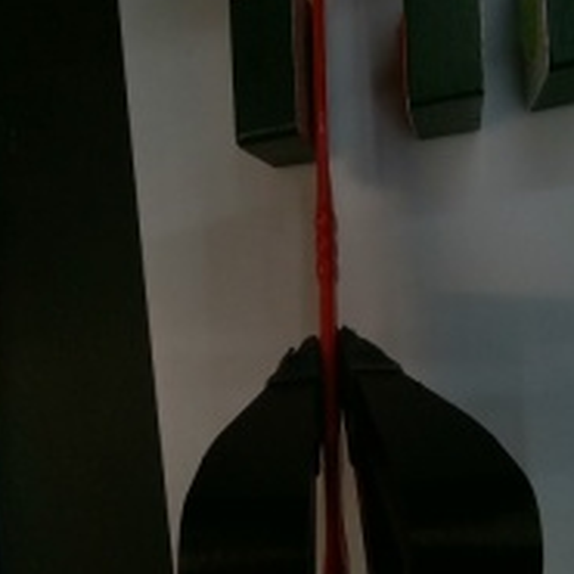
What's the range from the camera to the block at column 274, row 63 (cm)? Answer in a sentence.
The camera is 14.9cm from the block at column 274, row 63.

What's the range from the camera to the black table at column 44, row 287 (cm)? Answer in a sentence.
The camera is 22.8cm from the black table at column 44, row 287.

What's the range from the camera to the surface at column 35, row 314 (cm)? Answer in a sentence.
The camera is 23.0cm from the surface at column 35, row 314.

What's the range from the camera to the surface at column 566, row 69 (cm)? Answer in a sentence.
The camera is 12.4cm from the surface at column 566, row 69.

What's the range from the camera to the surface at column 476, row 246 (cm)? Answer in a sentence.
The camera is 16.5cm from the surface at column 476, row 246.

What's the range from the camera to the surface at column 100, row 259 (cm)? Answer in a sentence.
The camera is 21.7cm from the surface at column 100, row 259.

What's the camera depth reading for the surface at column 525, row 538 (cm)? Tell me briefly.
Around 6.8cm.

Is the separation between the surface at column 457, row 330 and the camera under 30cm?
yes

